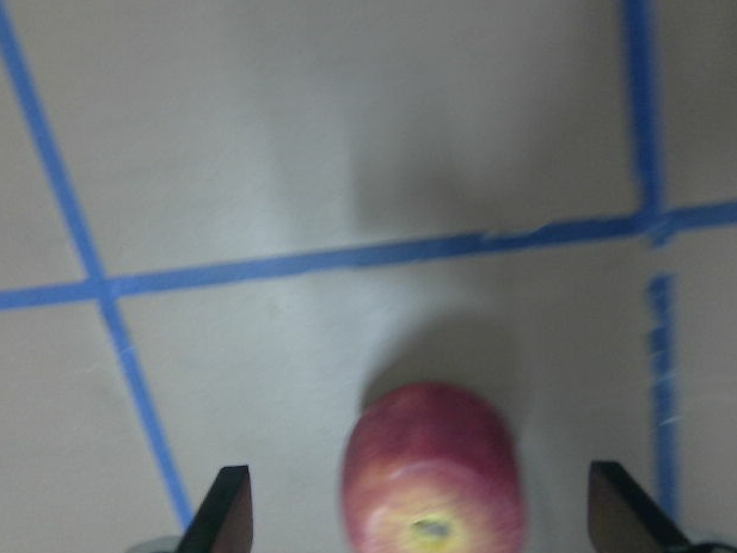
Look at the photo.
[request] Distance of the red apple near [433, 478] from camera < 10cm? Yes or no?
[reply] no
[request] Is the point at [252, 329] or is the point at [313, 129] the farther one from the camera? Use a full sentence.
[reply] Comparing the point at [313, 129] and the point at [252, 329], the more distant object is the point at [252, 329].
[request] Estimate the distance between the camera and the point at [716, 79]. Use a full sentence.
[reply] The range from the camera to the point at [716, 79] is 19.3cm.
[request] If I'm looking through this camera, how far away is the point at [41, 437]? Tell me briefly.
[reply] The camera is separated from the point at [41, 437] by 29.3cm.
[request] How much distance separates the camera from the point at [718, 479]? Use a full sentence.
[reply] The photo places the point at [718, 479] at a depth of 24.6cm.
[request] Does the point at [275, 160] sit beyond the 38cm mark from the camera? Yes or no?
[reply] no
